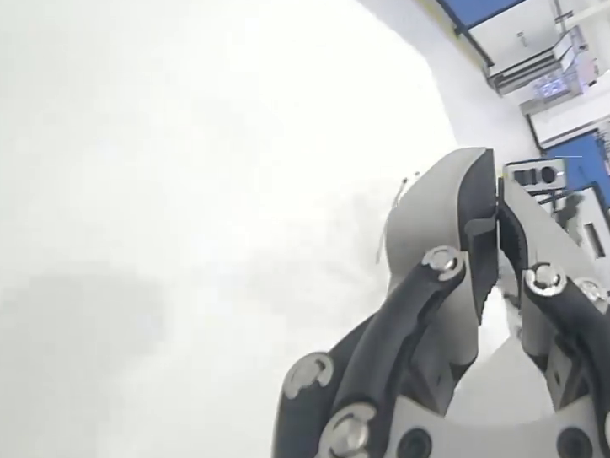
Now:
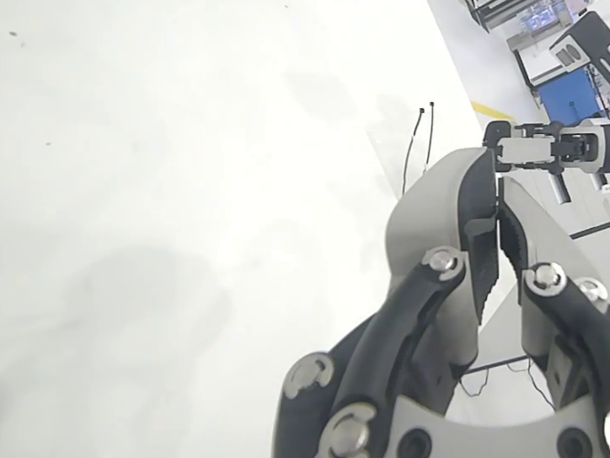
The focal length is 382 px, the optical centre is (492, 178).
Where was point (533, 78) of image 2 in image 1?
[544, 141]
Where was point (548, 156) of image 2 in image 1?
hidden
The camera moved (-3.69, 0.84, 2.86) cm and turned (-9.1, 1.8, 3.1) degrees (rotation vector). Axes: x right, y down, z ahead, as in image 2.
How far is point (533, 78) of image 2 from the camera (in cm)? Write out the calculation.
In image 1: (544, 141)
Lens distortion: small
Corrected for the turn = (544, 141) rotated by (9.1, -1.8, -3.1) degrees = (529, 76)
Disparity in x = 529 - 533 = -4 px, too small to triangulate
Depth: about 413.7 cm
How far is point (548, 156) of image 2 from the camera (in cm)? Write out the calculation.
In image 1: hidden, so can't triangulate
Depth: about 34.9 cm
